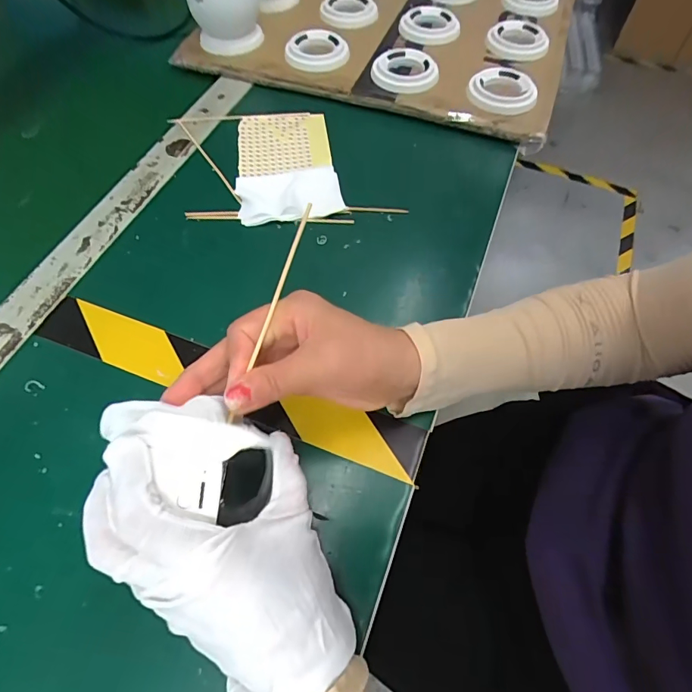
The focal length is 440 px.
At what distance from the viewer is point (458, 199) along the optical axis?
49.5 centimetres

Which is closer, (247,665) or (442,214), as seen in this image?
(247,665)

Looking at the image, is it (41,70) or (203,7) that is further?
(41,70)

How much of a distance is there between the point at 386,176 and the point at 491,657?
1.638ft

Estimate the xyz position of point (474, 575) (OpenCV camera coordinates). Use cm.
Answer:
(13.4, 24.0, 46.3)

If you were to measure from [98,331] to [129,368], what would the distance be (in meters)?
0.042

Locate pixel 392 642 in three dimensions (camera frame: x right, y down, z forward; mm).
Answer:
(47, 301, 450)

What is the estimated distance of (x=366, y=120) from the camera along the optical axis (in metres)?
0.488

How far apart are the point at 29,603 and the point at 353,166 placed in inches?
17.35

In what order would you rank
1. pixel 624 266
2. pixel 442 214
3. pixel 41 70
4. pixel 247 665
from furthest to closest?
pixel 624 266, pixel 41 70, pixel 442 214, pixel 247 665

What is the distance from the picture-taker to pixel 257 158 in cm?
44.3

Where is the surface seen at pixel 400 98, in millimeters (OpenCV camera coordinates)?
(59, -266, 474)

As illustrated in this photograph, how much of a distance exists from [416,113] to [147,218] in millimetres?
298

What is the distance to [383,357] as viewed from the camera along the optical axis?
9.46 inches

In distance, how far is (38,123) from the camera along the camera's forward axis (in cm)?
71.6

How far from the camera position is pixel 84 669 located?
0.232m

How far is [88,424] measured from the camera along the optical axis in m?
0.299

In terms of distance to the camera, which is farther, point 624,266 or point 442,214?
point 624,266

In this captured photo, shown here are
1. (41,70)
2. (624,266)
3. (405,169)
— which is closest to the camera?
(405,169)

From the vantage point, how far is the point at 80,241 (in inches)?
15.04

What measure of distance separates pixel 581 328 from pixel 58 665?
1.194ft

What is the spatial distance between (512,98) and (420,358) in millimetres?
362

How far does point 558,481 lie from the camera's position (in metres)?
0.366
